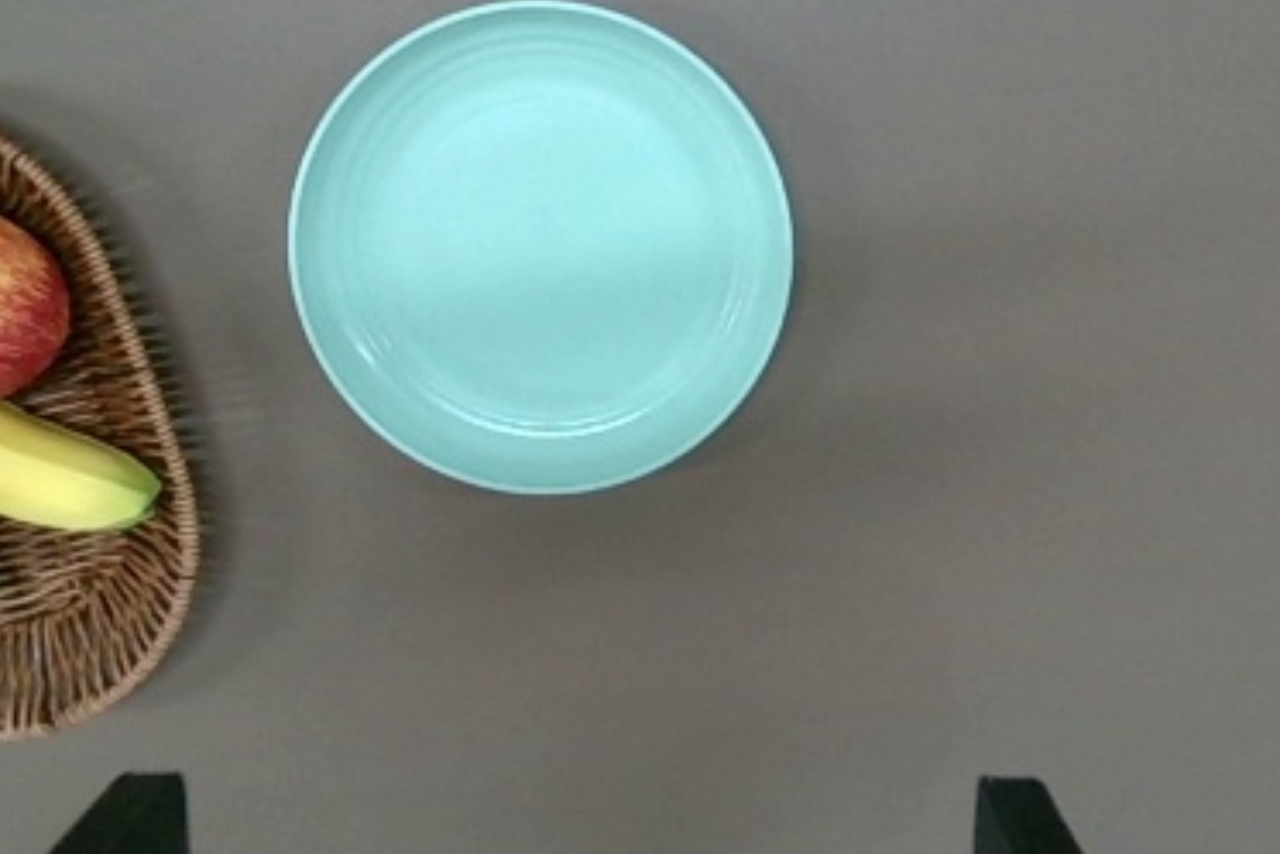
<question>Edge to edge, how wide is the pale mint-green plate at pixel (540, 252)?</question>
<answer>196 millimeters.</answer>
